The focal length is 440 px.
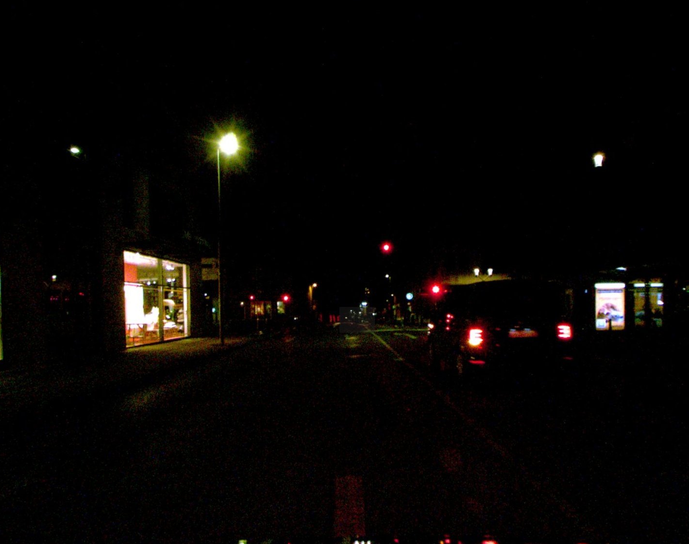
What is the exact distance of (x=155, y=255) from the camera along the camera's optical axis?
18.1 m

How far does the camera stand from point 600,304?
17545 millimetres

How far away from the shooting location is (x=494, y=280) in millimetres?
37911

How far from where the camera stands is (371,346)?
1795 cm

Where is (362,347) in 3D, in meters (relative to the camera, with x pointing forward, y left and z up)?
(17.54, -0.78, -3.11)

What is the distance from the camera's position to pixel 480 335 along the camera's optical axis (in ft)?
23.8

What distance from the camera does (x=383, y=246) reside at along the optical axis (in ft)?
112

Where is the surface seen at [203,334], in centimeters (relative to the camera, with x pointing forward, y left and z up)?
(2285, 728, -335)

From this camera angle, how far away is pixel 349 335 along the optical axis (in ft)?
83.0

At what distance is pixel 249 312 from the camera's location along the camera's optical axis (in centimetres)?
5311

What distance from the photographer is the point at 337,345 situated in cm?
1865

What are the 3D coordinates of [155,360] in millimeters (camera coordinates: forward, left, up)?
(13260, 5707, -2741)
